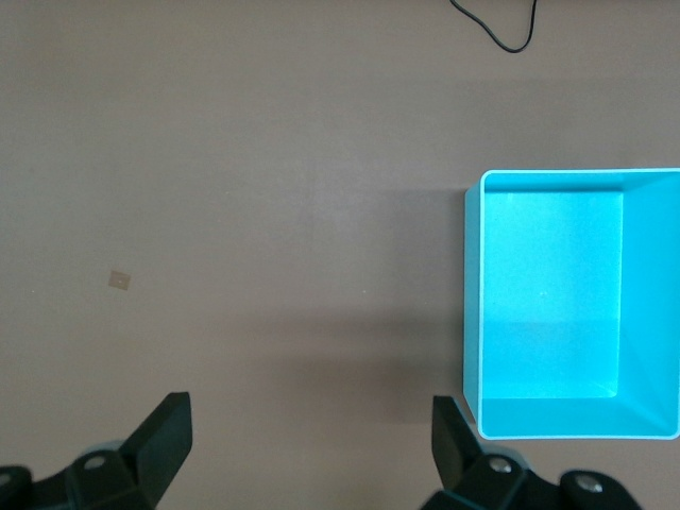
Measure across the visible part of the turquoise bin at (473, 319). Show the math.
Physical size ≈ 32.2 cm
Edges: (571, 170), (571, 438)
Size in pixels = 438 - 170 = 268 px
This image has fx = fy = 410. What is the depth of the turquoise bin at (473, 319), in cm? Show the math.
Distance = focal length × physical size / size in pixels = 410 × 32.2 / 268 = 49.3 cm
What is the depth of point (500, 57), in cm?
56.9
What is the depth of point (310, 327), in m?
0.590
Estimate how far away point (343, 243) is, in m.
0.584
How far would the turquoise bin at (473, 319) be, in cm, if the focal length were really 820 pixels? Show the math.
Distance = focal length × physical size / size in pixels = 820 × 32.2 / 268 = 98.5 cm
